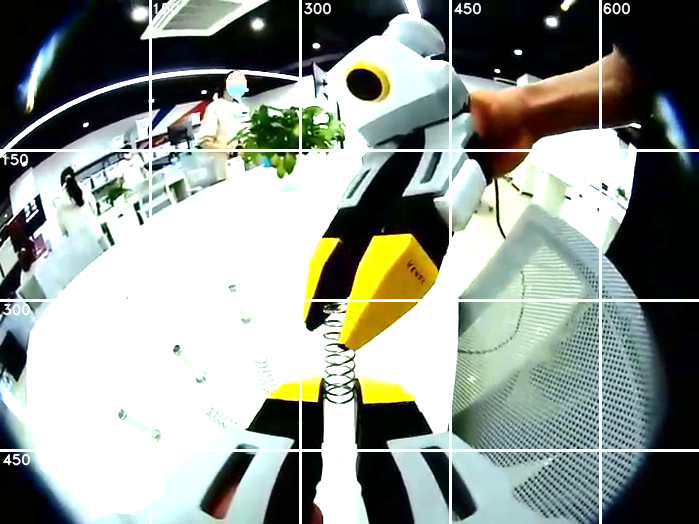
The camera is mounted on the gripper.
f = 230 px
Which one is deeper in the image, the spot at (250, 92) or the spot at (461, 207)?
spot at (250, 92)

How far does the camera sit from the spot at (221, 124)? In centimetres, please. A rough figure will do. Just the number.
115

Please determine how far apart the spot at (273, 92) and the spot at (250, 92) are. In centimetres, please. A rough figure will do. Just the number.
66

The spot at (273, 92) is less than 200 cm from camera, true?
no

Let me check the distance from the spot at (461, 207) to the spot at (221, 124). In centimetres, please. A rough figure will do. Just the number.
168

